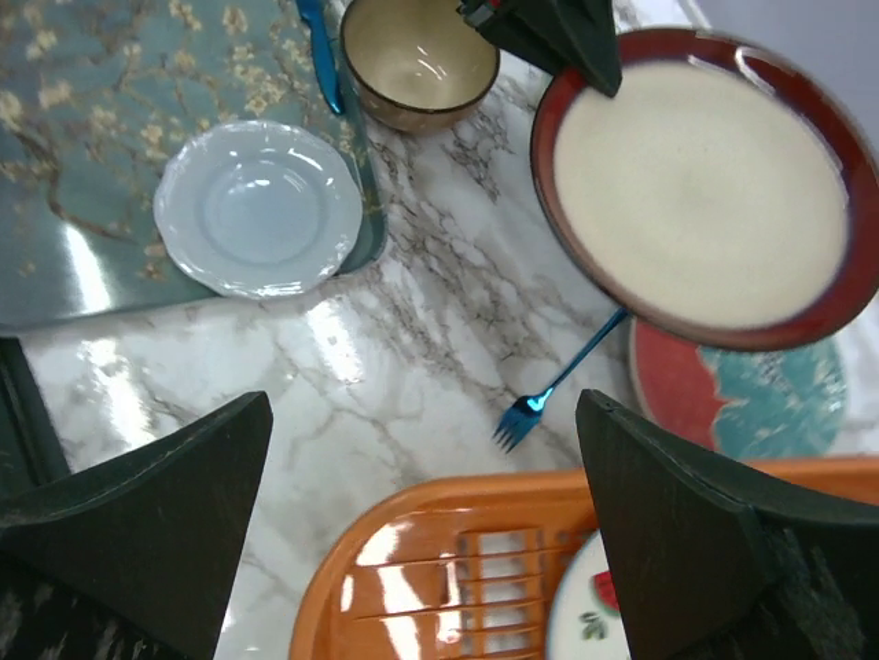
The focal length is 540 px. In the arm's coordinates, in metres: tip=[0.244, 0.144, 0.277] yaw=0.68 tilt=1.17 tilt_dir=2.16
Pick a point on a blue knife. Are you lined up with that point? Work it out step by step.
Blue knife: pixel (322, 55)
Going straight down, the gripper lands at: (361, 462)
Gap right in the picture: about -0.047 m
Gap up in the picture: about 0.346 m
Picture right, in the arm's axes = (cos(yaw), sin(yaw)) = (cos(0.68), sin(0.68)) = (0.778, 0.629)
Picture up, in the arm's axes = (-sin(yaw), cos(yaw)) = (-0.629, 0.778)
Move = gap right * picture right + gap up * picture up = -0.047 * (0.778, 0.629) + 0.346 * (-0.629, 0.778) = (-0.254, 0.240) m
New position = tip + move = (0.244, 0.144) + (-0.254, 0.240) = (-0.010, 0.384) m
Distance to move = sqrt((-0.254)^2 + 0.240^2) = 0.349 m
Lined up (within 0.02 m)? 0.349 >= 0.02, so no
